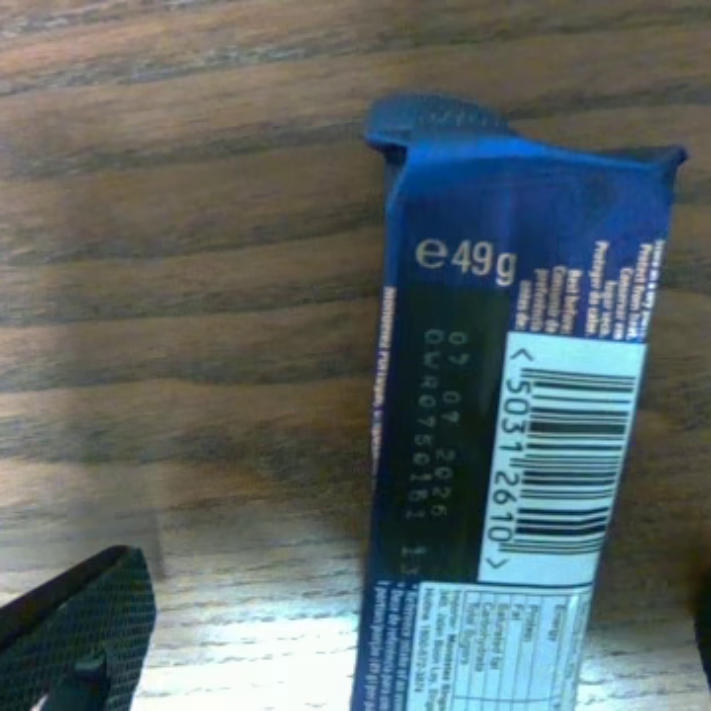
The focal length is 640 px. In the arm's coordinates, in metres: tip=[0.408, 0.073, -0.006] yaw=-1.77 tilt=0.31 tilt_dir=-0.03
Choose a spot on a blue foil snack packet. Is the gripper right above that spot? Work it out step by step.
Blue foil snack packet: at (526, 220)
Going straight down, the gripper lands at: (412, 583)
Error right in the image: about 0.014 m
Error up in the image: about 0.053 m
Image right, in the arm's axes = (cos(yaw), sin(yaw)) = (cos(-1.77), sin(-1.77)) = (-0.198, -0.980)
Image up, in the arm's axes = (-sin(yaw), cos(yaw)) = (0.980, -0.198)
Move = error right * image right + error up * image up = 0.014 * (-0.198, -0.980) + 0.053 * (0.980, -0.198) = (0.049, -0.024) m
Goal = tip + move = (0.408, 0.073) + (0.049, -0.024) = (0.457, 0.049) m
Length of the move = sqrt(0.049^2 + (-0.024)^2) = 0.055 m
Lined up (within 0.02 m)? 0.055 >= 0.02, so no
